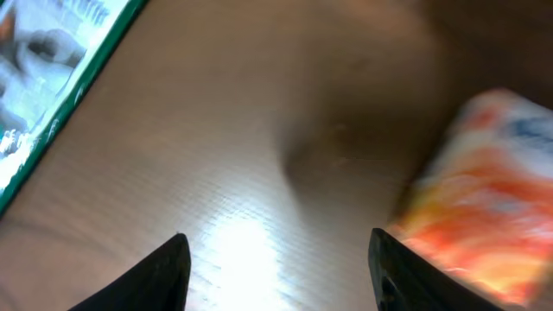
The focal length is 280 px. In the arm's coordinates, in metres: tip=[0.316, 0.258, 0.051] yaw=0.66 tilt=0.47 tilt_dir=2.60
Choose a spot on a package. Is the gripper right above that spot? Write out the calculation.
Package: pixel (475, 225)
Where the gripper would land: (294, 218)
Gap right in the picture ≈ 0.078 m
Gap up in the picture ≈ 0.007 m (as if seen from straight overhead; perspective puts the point's pixel below the landing spot)
Picture right, in the arm's axes = (cos(yaw), sin(yaw)) = (cos(0.66), sin(0.66)) = (0.790, 0.613)
Picture up, in the arm's axes = (-sin(yaw), cos(yaw)) = (-0.613, 0.790)
Move = gap right × picture right + gap up × picture up = 0.078 × (0.790, 0.613) + 0.007 × (-0.613, 0.790) = (0.057, 0.053) m
New position = tip + move = (0.316, 0.258) + (0.057, 0.053) = (0.373, 0.311) m
Distance to move = √(0.057² + 0.053²) = 0.078 m
Lined up (within 0.02 m)? 0.078 ≥ 0.02, so no
